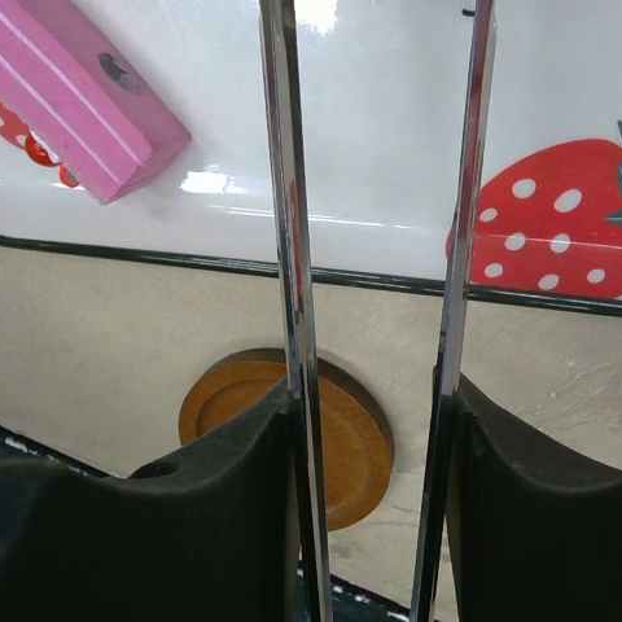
Prompt: Moving forward 10 centimetres, would the gripper's fingertips stop short of the pink cake? Write 1 for yes and 0 for no.
Response: 0

Prompt: If we moved the pink cake instead of the camera, which way sideways would it need to go to be horizontally centred in the photo?
Response: right

